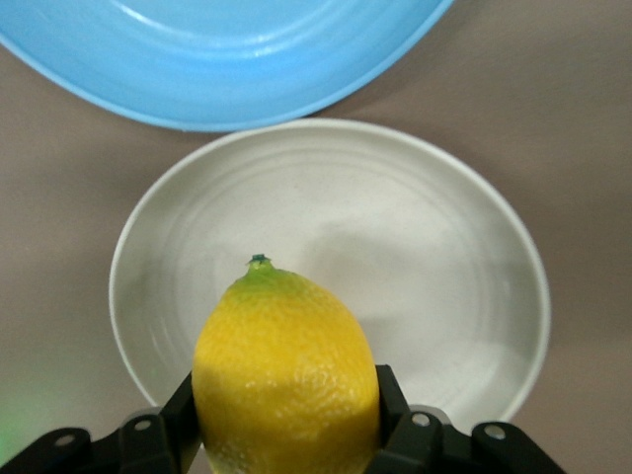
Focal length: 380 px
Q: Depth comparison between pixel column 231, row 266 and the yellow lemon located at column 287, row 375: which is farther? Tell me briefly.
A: Pixel column 231, row 266.
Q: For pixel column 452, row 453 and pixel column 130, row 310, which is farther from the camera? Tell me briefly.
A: Pixel column 130, row 310, by depth.
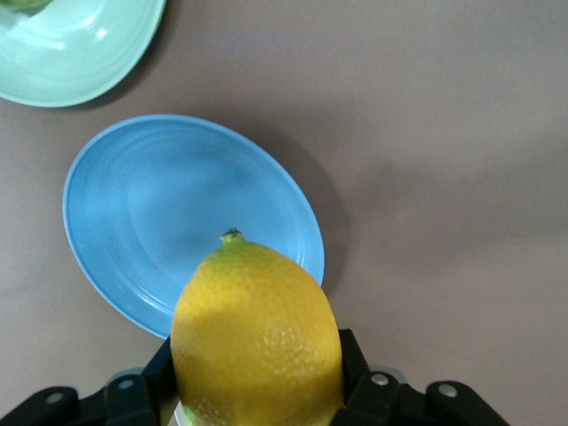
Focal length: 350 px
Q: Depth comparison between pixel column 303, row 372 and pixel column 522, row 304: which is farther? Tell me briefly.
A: Pixel column 522, row 304.
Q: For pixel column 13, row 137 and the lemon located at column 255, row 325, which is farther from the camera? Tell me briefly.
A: Pixel column 13, row 137, by depth.
